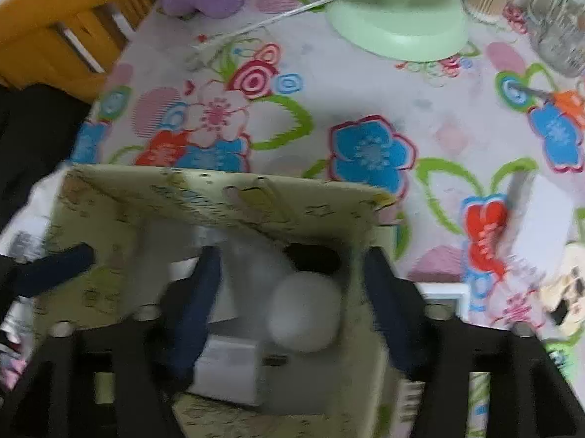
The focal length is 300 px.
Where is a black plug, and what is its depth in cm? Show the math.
Pixel: (310, 257)
Opposite edges: (285, 253), (342, 263)
Apparent size = sqrt((342 - 285)^2 + (263 - 253)^2) = 58 px
True size: about 3.9 cm
Depth = focal length * true size / apparent size = 300 * 3.9 / 58 = 20.2 cm
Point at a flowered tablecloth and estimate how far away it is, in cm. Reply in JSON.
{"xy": [392, 96], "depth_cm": 26.5}
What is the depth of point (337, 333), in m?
0.176
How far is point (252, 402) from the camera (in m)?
0.149
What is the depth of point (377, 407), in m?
0.098
